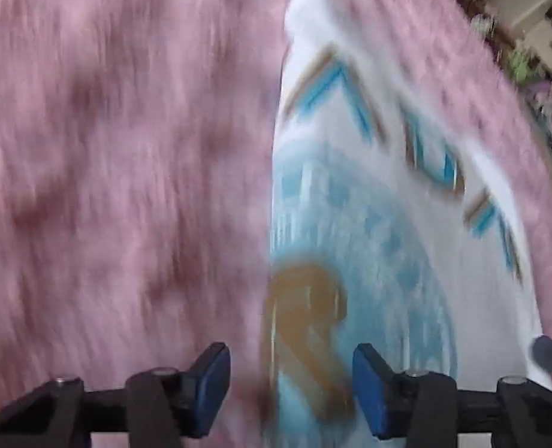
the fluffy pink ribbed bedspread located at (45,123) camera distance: 0.19 metres.
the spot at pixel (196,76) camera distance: 0.27 metres.
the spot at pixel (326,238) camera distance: 0.21 metres.
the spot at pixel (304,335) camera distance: 0.19 metres.
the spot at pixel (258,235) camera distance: 0.24 metres.
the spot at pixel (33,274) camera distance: 0.16 metres.
